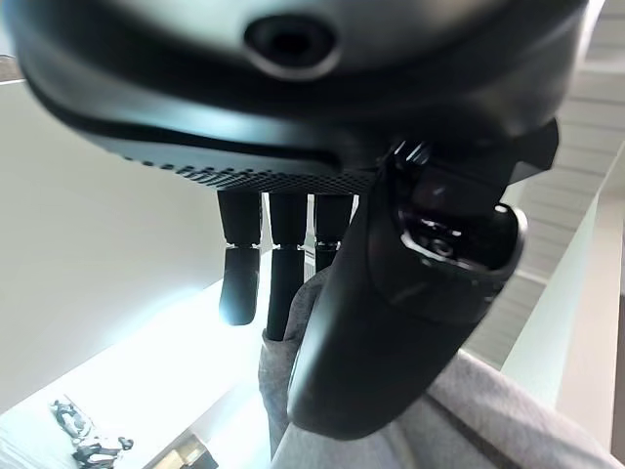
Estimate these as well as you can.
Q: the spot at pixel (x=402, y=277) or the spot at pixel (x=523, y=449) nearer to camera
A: spot at pixel (x=402, y=277)
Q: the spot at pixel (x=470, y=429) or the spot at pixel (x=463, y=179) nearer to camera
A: spot at pixel (x=463, y=179)
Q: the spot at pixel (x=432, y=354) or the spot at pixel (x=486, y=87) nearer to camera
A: spot at pixel (x=486, y=87)
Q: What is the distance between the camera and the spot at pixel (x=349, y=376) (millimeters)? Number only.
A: 77
